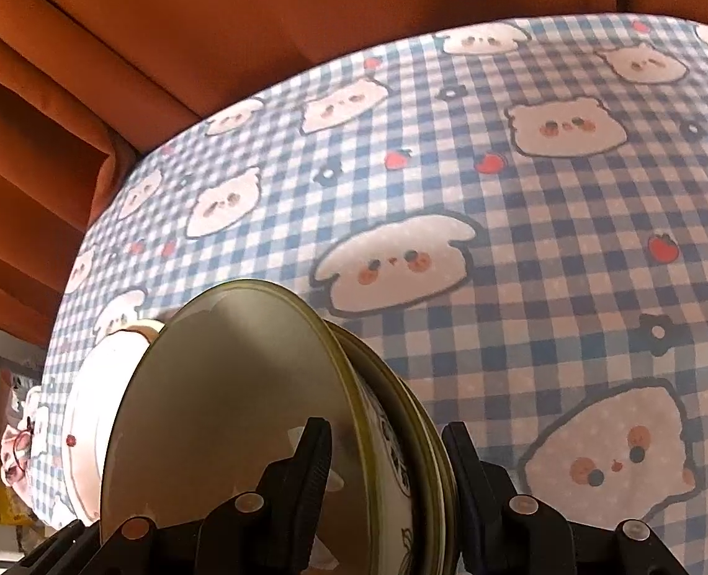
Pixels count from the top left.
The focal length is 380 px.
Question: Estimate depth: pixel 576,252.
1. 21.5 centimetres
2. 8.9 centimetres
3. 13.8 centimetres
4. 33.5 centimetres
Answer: 1

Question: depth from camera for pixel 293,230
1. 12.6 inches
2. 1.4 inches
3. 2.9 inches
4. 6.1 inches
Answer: 1

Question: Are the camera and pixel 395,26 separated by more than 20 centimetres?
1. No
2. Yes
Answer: 2

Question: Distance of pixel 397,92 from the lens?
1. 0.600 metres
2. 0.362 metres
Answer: 2

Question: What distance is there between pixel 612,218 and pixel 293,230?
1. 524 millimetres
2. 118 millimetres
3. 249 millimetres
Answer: 3

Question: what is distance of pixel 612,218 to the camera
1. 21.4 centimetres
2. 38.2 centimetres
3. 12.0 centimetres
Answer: 1

